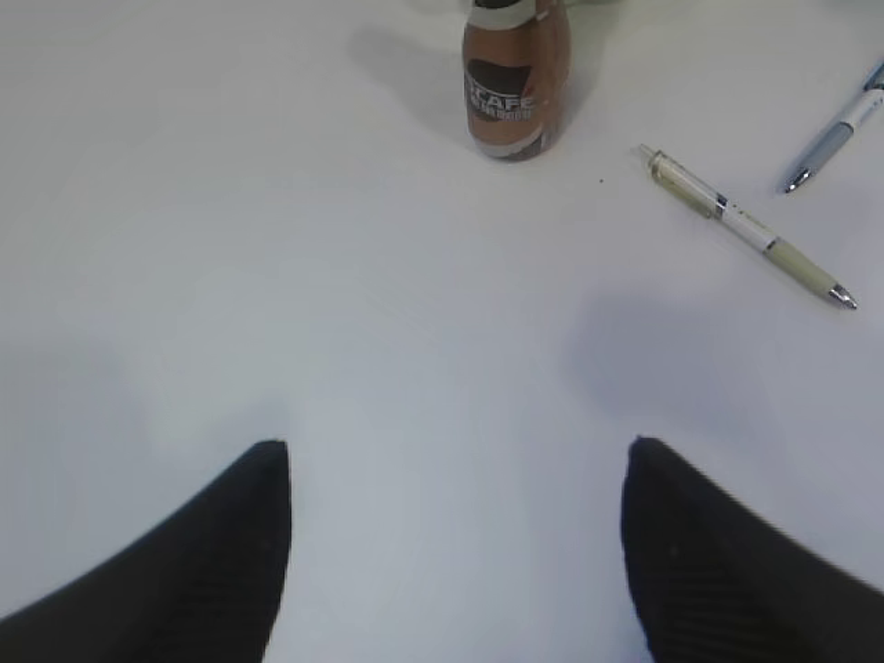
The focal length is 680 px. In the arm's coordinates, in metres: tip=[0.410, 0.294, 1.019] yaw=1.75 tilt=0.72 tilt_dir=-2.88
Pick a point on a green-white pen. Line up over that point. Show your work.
Green-white pen: pixel (667, 171)
Where the gripper would land: (482, 534)
Offset right in the image ~ 0.111 m
Offset up in the image ~ 0.204 m
Image right, in the arm's axes = (cos(yaw), sin(yaw)) = (cos(1.75), sin(1.75)) = (-0.178, 0.984)
Image up, in the arm's axes = (-sin(yaw), cos(yaw)) = (-0.984, -0.178)
Move = offset right * image right + offset up * image up = 0.111 * (-0.178, 0.984) + 0.204 * (-0.984, -0.178) = (-0.220, 0.073) m
Goal = tip + move = (0.410, 0.294) + (-0.220, 0.073) = (0.190, 0.367) m
Distance to move = sqrt((-0.220)**2 + 0.073**2) = 0.232 m
Lined up before moving (within 0.02 m)? 0.232 >= 0.02, so no
